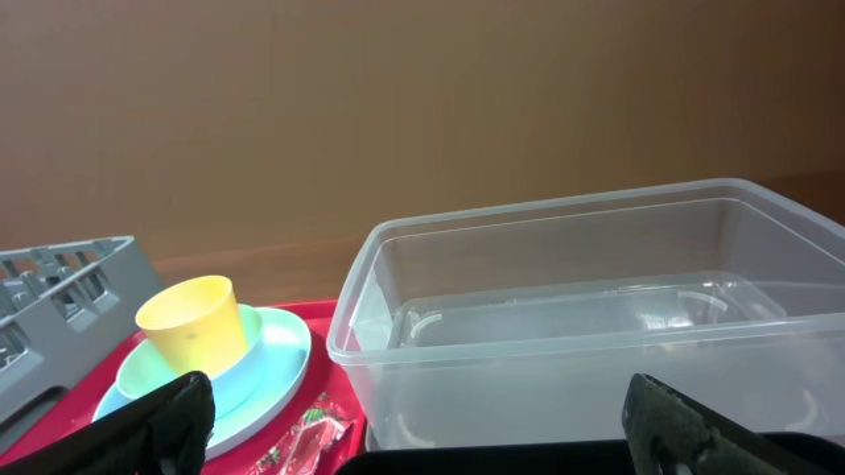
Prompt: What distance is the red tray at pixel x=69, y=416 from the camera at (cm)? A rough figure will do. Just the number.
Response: 38

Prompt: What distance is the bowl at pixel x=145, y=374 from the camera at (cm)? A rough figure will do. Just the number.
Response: 37

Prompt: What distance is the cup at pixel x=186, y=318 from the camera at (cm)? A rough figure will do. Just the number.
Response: 35

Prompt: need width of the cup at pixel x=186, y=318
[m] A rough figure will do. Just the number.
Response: 0.07

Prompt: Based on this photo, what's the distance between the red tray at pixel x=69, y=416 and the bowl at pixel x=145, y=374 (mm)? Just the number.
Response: 90

